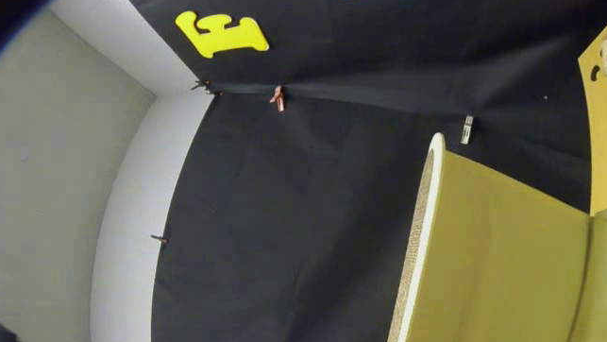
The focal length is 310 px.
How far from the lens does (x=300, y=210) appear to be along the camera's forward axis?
1.056m

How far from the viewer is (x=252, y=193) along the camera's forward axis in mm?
1163

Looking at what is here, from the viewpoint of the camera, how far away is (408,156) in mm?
983

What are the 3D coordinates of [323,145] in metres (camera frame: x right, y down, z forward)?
(0.067, -0.107, 1.119)

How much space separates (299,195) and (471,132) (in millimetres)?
636

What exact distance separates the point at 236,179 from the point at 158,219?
2.730 ft

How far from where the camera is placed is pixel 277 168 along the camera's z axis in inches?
45.75

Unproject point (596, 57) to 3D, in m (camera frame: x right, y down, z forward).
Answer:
(0.611, -0.379, 0.437)

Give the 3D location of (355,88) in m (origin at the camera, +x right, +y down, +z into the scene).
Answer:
(0.171, -0.358, 1.118)

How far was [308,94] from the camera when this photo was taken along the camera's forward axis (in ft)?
4.050

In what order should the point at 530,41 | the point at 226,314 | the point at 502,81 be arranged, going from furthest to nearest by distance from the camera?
the point at 226,314, the point at 502,81, the point at 530,41

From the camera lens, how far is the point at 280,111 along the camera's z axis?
127.3 centimetres

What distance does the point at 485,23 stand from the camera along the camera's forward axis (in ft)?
2.064

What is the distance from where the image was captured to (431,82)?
3.116ft

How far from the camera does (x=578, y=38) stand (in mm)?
503

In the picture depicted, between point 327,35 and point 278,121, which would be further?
point 278,121

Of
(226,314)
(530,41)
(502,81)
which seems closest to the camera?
(530,41)

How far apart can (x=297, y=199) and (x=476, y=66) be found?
2.534 feet

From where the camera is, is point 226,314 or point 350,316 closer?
point 350,316

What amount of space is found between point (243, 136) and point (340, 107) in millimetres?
422

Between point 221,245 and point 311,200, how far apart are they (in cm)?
40.4

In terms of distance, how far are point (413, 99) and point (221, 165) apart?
31.50 inches

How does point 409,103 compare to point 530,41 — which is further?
point 409,103
